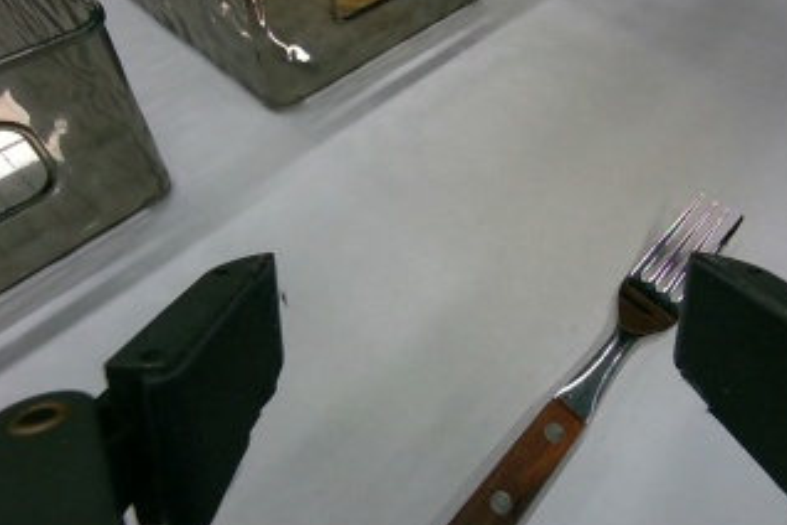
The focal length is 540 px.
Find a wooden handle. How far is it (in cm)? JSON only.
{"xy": [498, 511], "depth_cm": 15.3}
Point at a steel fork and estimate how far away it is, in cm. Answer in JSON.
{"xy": [520, 481], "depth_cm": 15.7}
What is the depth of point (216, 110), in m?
0.240
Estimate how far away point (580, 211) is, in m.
0.227
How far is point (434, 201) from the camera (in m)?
0.222
